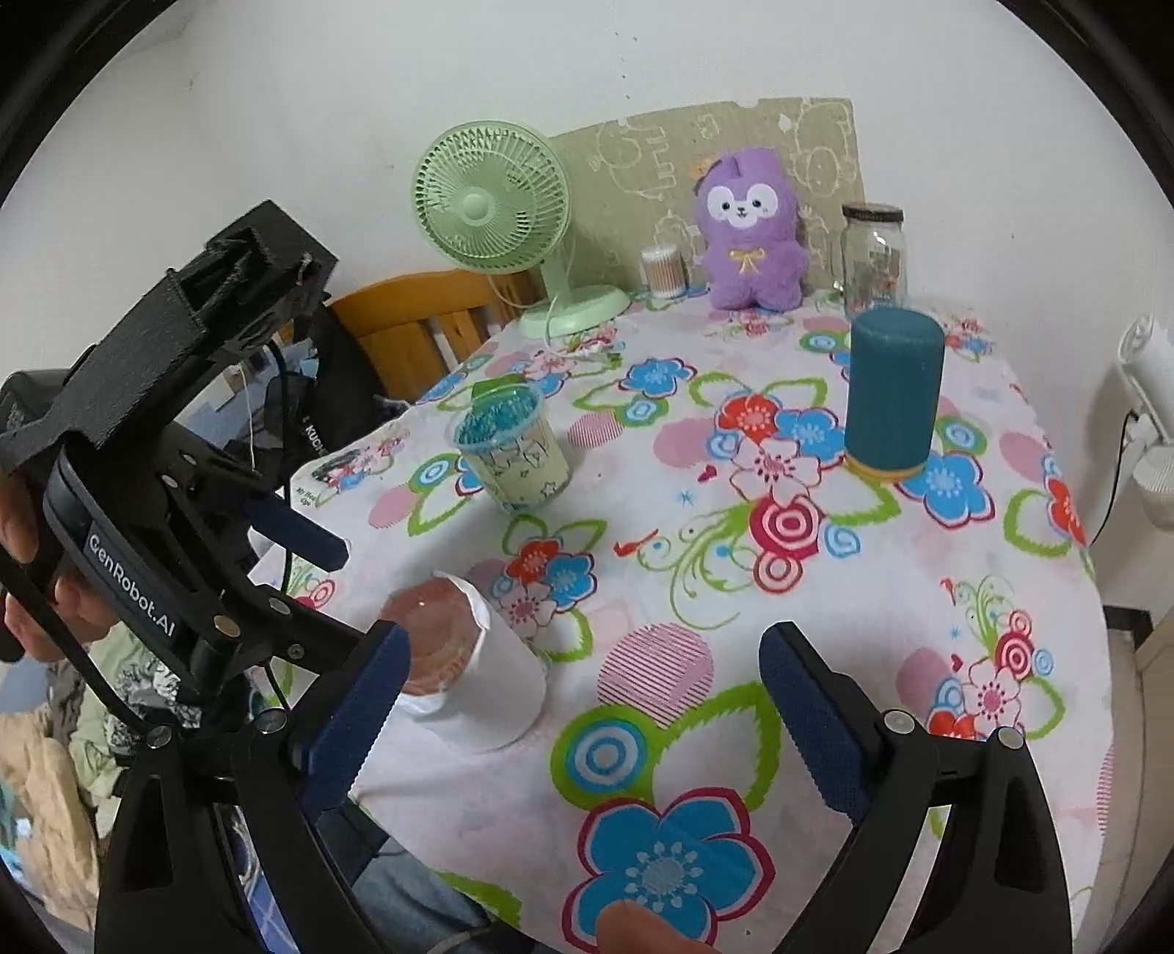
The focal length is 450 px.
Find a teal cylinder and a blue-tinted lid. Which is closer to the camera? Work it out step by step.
Teal cylinder: pixel (891, 393), depth ≈ 21.5 cm
Blue-tinted lid: pixel (499, 417), depth ≈ 34.9 cm
Depths: 21.5 < 34.9
Answer: teal cylinder
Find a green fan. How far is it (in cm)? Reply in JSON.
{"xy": [500, 221], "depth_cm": 45.7}
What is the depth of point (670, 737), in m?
0.187
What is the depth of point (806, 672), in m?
0.085
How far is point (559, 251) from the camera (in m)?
0.570
